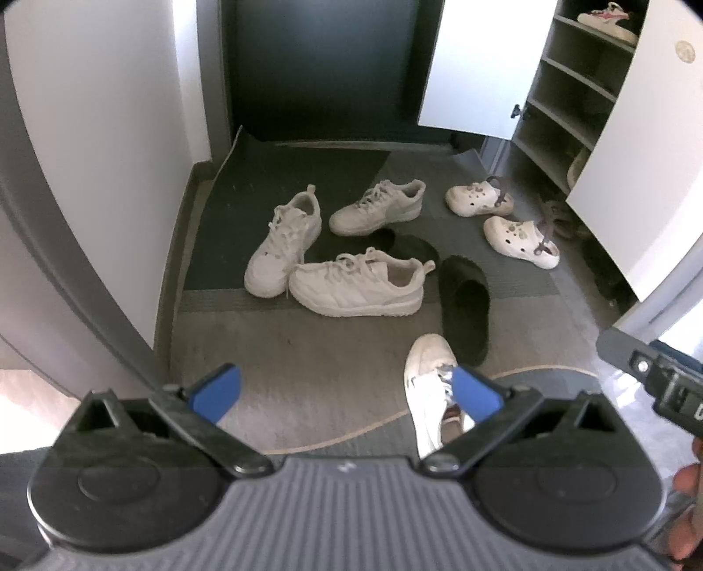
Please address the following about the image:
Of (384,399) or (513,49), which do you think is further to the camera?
(513,49)

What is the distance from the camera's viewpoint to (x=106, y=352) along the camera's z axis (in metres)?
0.36

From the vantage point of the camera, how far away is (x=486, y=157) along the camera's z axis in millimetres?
1101

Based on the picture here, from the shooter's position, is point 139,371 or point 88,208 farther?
point 139,371

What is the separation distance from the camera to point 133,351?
419 millimetres

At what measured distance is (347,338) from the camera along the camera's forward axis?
2.115ft

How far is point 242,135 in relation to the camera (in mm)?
946

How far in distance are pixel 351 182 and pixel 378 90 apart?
39.7 centimetres

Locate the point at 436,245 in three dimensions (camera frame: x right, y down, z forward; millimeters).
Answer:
(225, -112, 845)

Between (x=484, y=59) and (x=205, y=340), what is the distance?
43.29 inches

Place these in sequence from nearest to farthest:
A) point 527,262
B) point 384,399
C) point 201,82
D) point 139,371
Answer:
point 139,371 < point 384,399 < point 201,82 < point 527,262

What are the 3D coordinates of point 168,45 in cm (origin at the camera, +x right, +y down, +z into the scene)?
(-45.4, -59.5, 52.8)

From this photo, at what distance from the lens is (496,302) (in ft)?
2.45

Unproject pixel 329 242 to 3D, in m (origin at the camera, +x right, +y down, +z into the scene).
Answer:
(-0.058, -0.109, 0.791)

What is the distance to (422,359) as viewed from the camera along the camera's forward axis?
23.33 inches

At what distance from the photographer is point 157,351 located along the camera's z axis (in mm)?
513

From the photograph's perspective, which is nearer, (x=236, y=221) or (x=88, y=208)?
(x=88, y=208)

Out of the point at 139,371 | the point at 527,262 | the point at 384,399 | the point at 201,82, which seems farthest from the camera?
the point at 527,262

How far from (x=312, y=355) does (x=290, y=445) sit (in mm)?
180

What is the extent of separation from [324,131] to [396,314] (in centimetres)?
79.3

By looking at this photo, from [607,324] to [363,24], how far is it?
122.6 centimetres

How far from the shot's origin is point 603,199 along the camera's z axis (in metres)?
0.66

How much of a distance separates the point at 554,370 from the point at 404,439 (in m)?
0.41
